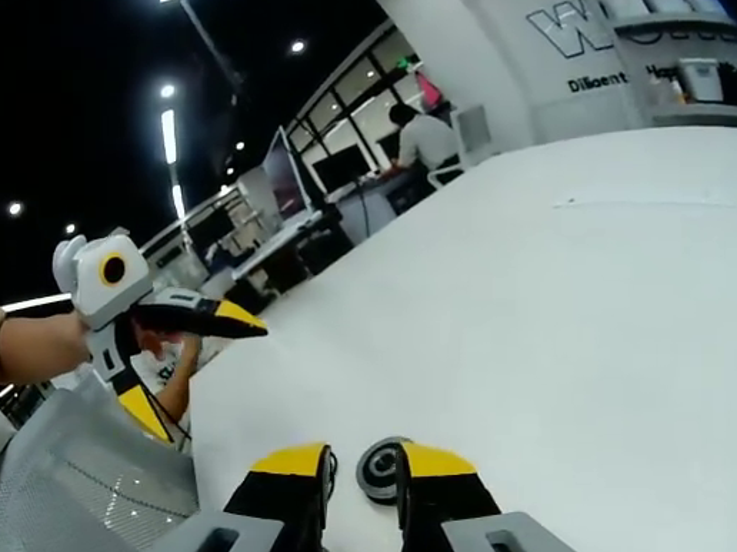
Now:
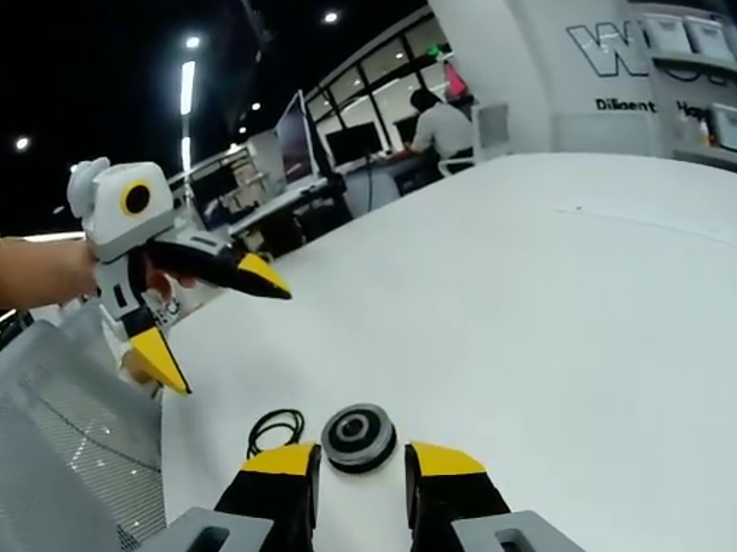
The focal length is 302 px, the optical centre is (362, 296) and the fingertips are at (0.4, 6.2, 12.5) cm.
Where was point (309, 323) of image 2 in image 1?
[319, 356]
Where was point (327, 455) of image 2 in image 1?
[362, 491]
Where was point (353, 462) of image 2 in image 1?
[387, 496]
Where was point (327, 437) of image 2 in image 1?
[361, 471]
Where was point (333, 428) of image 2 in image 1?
[366, 464]
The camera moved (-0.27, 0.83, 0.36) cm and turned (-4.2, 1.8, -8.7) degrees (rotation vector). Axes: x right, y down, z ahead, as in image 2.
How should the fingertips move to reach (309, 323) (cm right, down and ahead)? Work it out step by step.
Match in image 1: (319, 356)
Lens distortion: small
With the camera's turn undone = (319, 356) rotated by (4.2, -1.8, 8.7) degrees = (303, 326)
Parallax in x = 303 - 309 = -6 px, too small to triangulate
Depth by eye ≈ 33.1 cm
Right of the camera = (x - centre x) · depth / focal length = (309 - 362) · 33.1 / 302 = -5.8 cm
Down from the camera = (y - centre y) · depth / focal length = (323 - 296) · 33.1 / 302 = 3.0 cm
From the fingertips = (right, down, depth) - fingertips = (-5.8, 3.0, 33.1) - (0.4, 6.2, 12.5) = (-6.2, -3.2, 20.6) cm
Would closing now pinch that exact spot? no
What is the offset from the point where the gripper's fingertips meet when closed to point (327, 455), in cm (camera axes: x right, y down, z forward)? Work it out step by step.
Match in image 1: (362, 491)
Lens distortion: too large to triangulate
Depth by eye ≈ 15.3 cm
Right of the camera ≈ -1.9 cm
Down from the camera ≈ 9.0 cm
From the fingertips = (right, down, depth) - fingertips = (-1.9, 9.0, 15.3) - (0.4, 6.2, 12.5) = (-2.3, 2.8, 2.8) cm
Would closing now pinch that exact spot? no
